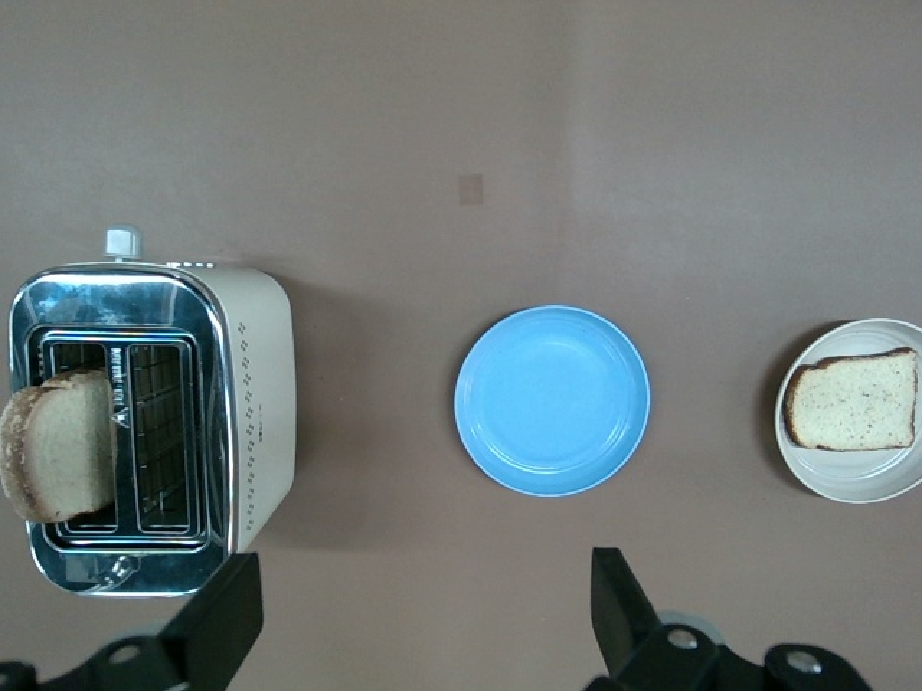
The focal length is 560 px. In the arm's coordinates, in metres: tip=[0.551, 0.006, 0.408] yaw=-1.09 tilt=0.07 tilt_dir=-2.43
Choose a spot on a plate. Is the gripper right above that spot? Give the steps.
Plate: pixel (552, 392)
Where the gripper would land: (449, 349)
Error right in the image: about 0.106 m
Error up in the image: about -0.046 m
Image right, in the arm's axes = (cos(yaw), sin(yaw)) = (cos(-1.09), sin(-1.09)) = (0.462, -0.887)
Image up, in the arm's axes = (-sin(yaw), cos(yaw)) = (0.887, 0.462)
Move = error right * image right + error up * image up = 0.106 * (0.462, -0.887) + (-0.046) * (0.887, 0.462) = (0.008, -0.115) m
Goal = tip + move = (0.551, 0.006) + (0.008, -0.115) = (0.559, -0.109) m
Length of the move = sqrt(0.008^2 + (-0.115)^2) = 0.115 m
Lined up (within 0.02 m)? 0.115 >= 0.02, so no
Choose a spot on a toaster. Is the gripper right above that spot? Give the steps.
Toaster: pixel (190, 339)
Where the gripper would land: (449, 349)
Error right in the image: about -0.176 m
Error up in the image: about 0.038 m
Image right, in the arm's axes = (cos(yaw), sin(yaw)) = (cos(-1.09), sin(-1.09)) = (0.462, -0.887)
Image up, in the arm's axes = (-sin(yaw), cos(yaw)) = (0.887, 0.462)
Move = error right * image right + error up * image up = -0.176 * (0.462, -0.887) + 0.038 * (0.887, 0.462) = (-0.048, 0.174) m
Goal = tip + move = (0.551, 0.006) + (-0.048, 0.174) = (0.503, 0.180) m
Length of the move = sqrt((-0.048)^2 + 0.174^2) = 0.180 m
Lined up (within 0.02 m)? 0.180 >= 0.02, so no
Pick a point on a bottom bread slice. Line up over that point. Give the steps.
Bottom bread slice: pixel (55, 423)
Where the gripper would land: (449, 349)
Error right in the image: about -0.260 m
Error up in the image: about -0.013 m
Image right, in the arm's axes = (cos(yaw), sin(yaw)) = (cos(-1.09), sin(-1.09)) = (0.462, -0.887)
Image up, in the arm's axes = (-sin(yaw), cos(yaw)) = (0.887, 0.462)
Move = error right * image right + error up * image up = -0.260 * (0.462, -0.887) + (-0.013) * (0.887, 0.462) = (-0.132, 0.225) m
Goal = tip + move = (0.551, 0.006) + (-0.132, 0.225) = (0.419, 0.231) m
Length of the move = sqrt((-0.132)^2 + 0.225^2) = 0.261 m
Already lined up (within 0.02 m)? 0.261 >= 0.02, so no
